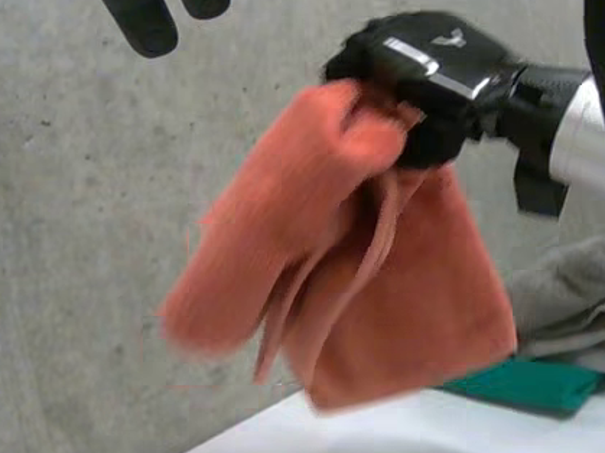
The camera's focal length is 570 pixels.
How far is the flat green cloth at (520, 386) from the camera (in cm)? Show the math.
Real size: about 5.3 cm
Endpoints: (517, 408), (524, 361)
Apparent size = sqrt((524 - 517)^2 + (408 - 361)^2) = 48 px
Distance from the camera = focal length * real size / apparent size = 570 * 5.3 / 48 = 62.9 cm
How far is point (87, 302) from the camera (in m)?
0.64
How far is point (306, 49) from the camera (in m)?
0.89
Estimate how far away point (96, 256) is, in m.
0.65
